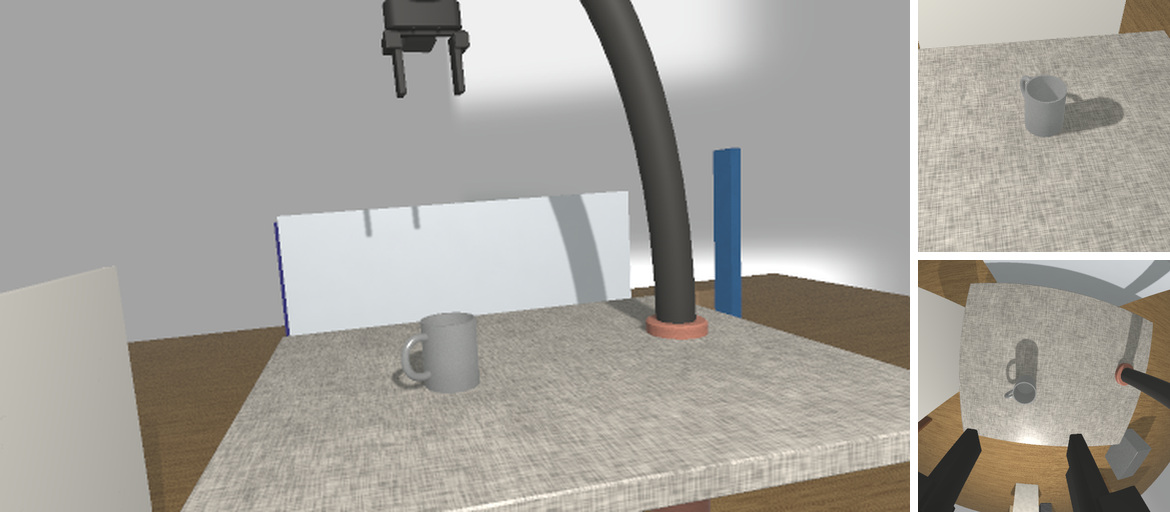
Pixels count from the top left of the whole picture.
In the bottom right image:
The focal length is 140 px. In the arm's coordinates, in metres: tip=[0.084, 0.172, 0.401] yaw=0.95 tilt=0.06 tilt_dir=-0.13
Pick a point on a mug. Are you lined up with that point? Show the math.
Mug: pixel (1023, 390)
Going straight down, the gripper lands at: (1031, 365)
Error right in the picture ≈ -0.027 m
Error up in the picture ≈ -0.087 m
Picture right, in the arm's axes = (cos(yaw), sin(yaw)) = (cos(0.95), sin(0.95)) = (0.582, 0.813)
Picture up, in the arm's axes = (-sin(yaw), cos(yaw)) = (-0.813, 0.582)
Move = error right × picture right + error up × picture up = -0.027 × (0.582, 0.813) + (-0.087) × (-0.813, 0.582) = (0.055, -0.073) m
Goal = tip + move = (0.084, 0.172) + (0.055, -0.073) = (0.139, 0.099) m
Length of the move = √(0.055² + (-0.073)²) = 0.091 m
Lined up (within 0.02 m)? 0.091 ≥ 0.02, so no
